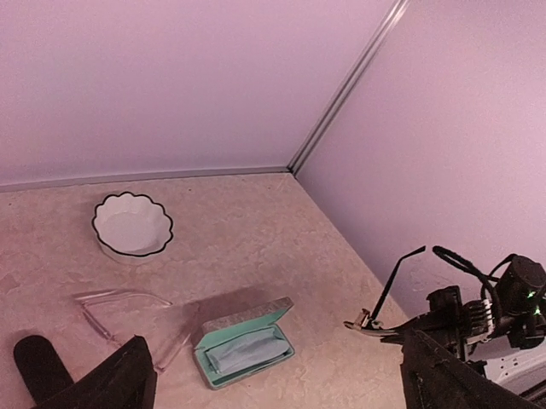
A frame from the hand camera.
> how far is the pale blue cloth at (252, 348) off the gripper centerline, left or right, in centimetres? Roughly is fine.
left 3 cm
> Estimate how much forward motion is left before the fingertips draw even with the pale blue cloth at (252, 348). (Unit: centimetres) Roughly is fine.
22 cm
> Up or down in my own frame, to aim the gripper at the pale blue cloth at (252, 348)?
down
